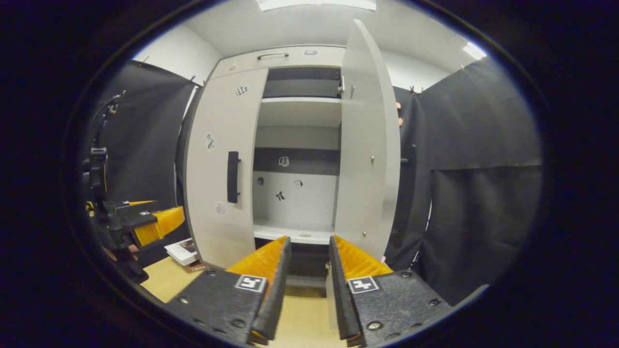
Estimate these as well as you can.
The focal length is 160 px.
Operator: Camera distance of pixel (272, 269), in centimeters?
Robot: 7.9 cm
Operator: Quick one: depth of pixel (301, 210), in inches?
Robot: 21.6 in
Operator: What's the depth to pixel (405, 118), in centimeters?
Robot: 78.3 cm
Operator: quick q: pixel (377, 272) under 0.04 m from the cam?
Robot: no
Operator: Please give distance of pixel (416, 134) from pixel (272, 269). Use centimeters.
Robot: 106.7 cm
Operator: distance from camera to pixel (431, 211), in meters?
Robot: 0.792 m
